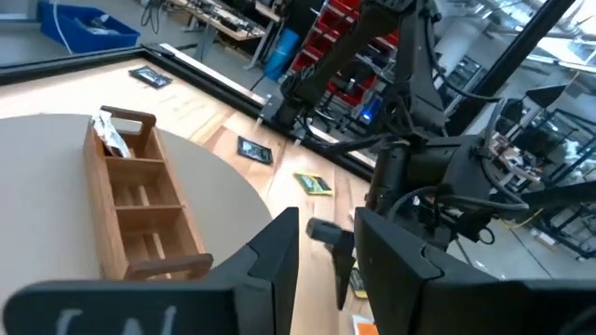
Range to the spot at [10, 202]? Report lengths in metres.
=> 0.28m.
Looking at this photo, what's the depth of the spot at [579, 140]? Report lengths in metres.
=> 3.91m.
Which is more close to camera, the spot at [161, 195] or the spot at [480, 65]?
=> The spot at [161, 195].
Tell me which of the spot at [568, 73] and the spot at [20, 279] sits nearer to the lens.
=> The spot at [20, 279].
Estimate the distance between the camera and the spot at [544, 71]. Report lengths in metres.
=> 4.09m.
